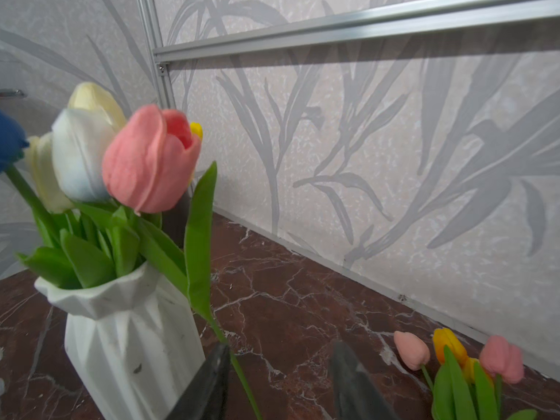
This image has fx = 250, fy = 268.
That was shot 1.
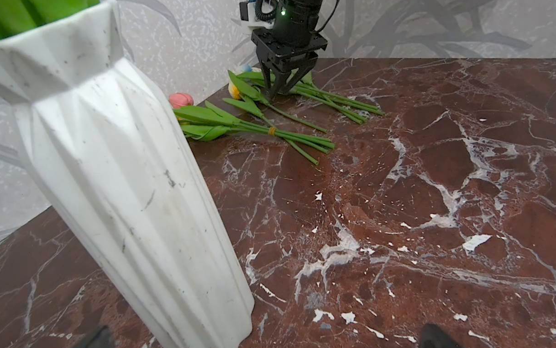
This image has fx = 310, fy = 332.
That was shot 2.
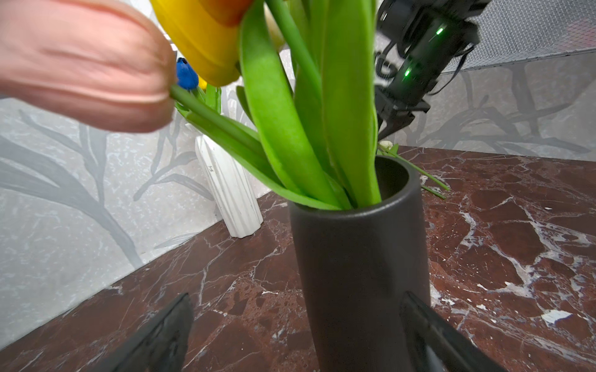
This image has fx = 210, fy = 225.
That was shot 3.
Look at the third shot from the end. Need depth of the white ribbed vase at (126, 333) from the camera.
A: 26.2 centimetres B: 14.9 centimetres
B
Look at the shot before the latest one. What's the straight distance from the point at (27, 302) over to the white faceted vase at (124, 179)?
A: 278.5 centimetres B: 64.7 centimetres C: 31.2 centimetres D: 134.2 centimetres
C
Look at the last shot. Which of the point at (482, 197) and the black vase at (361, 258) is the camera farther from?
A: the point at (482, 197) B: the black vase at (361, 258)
A
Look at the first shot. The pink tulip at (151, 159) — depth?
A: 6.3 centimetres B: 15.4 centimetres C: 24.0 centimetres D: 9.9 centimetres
D
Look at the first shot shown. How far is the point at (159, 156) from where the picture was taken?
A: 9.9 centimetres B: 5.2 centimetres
A
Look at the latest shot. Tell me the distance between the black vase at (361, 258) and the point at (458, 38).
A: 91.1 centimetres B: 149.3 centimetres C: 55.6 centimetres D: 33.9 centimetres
D
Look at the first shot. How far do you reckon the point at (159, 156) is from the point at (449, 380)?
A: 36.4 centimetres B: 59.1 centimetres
A
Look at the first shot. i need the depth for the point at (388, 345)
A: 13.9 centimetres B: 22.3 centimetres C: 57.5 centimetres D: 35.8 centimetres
D
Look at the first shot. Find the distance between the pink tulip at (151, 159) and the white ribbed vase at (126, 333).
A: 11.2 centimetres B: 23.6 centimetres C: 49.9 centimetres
A
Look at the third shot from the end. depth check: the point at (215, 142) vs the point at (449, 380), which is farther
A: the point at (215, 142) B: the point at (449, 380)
A
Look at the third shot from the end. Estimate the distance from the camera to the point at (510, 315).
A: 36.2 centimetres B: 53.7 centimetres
A
